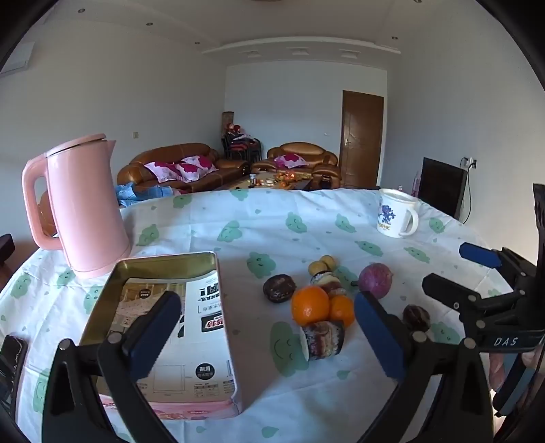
Question: From where the camera stands, is point (426, 223) or point (396, 183) closer?
Answer: Point (426, 223).

Question: In this picture, how far from the camera is point (386, 250), in m? A rough figure will do.
Answer: 0.4 meters.

Question: Please verify whether the lens is less than 5.9 meters from point (308, 60).
Answer: Yes.

Question: Is point (125, 94) or point (337, 226) the nearer one?
Answer: Point (337, 226).

Question: So how far away from us is point (315, 156) in this picture, in m? A rough figure will do.
Answer: 3.7 meters.

Question: How far is it from point (125, 94) over to point (337, 226), in m? A rough figure will do.
Answer: 3.0 meters.

